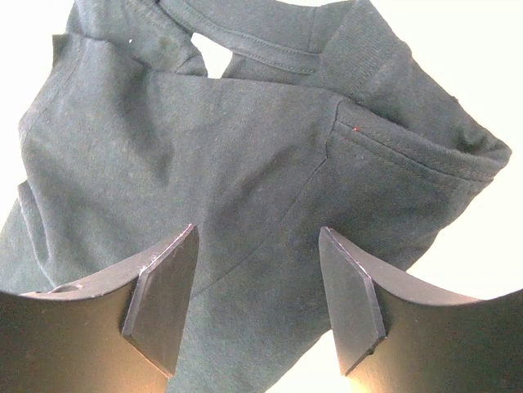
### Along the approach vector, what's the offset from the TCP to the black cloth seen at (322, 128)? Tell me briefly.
About 3.3 cm, forward only.

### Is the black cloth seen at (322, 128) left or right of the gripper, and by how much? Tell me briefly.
Close to 2.9 cm to the right.

